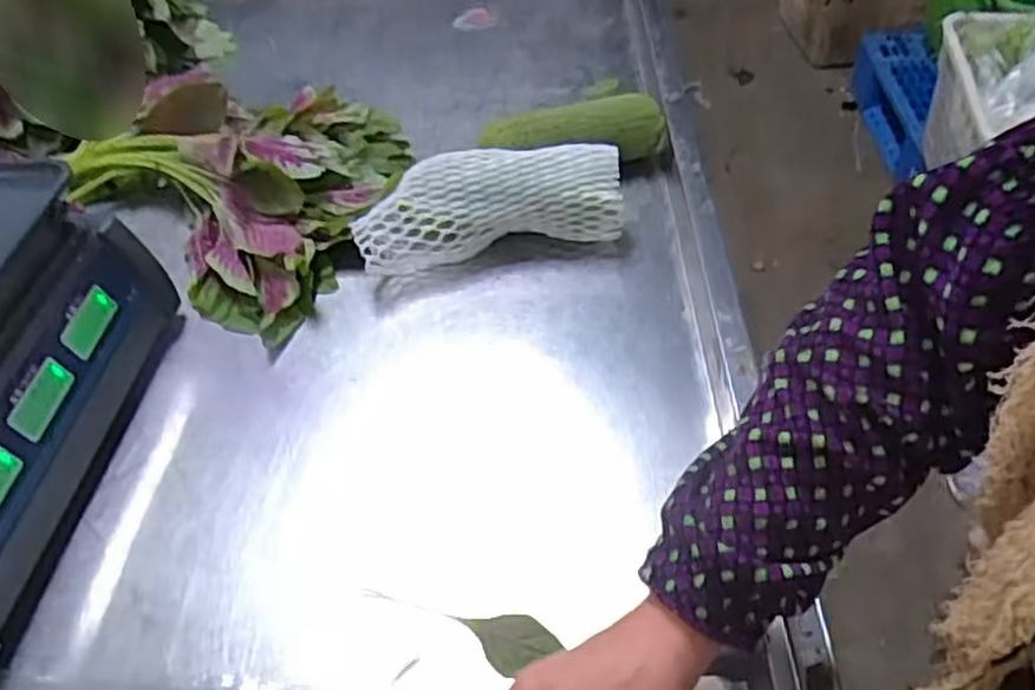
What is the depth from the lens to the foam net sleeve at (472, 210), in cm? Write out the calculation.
Edges: (351, 227), (620, 180)
True size across the line of sight ≈ 22.8 cm
Apparent size = √((620 − 351)² + (227 − 180)²) = 273 px
Focal length ≈ 810 px
Depth = focal length × true size ÷ apparent size = 810 × 22.8 ÷ 273 = 67.6 cm
